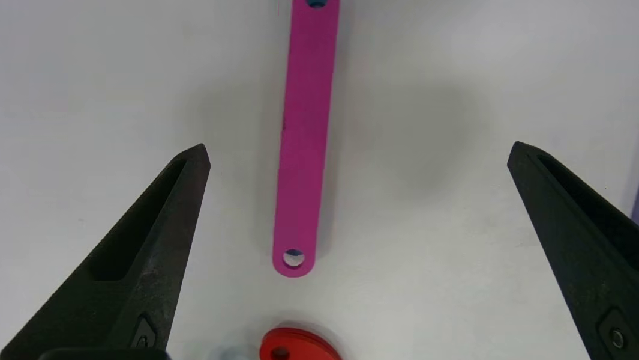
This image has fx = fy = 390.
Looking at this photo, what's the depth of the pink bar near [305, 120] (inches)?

Maybe 6.5 in.

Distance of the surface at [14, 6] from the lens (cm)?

17.3 cm or so.

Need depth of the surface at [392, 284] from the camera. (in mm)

About 191 mm from the camera.

